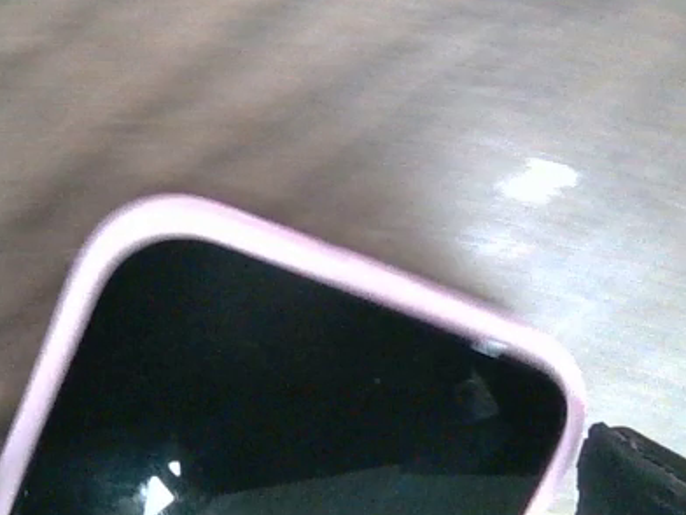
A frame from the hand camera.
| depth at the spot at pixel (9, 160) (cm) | 8.8 |
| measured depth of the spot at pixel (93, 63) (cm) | 8.7 |
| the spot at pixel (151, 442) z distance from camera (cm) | 9.4 |
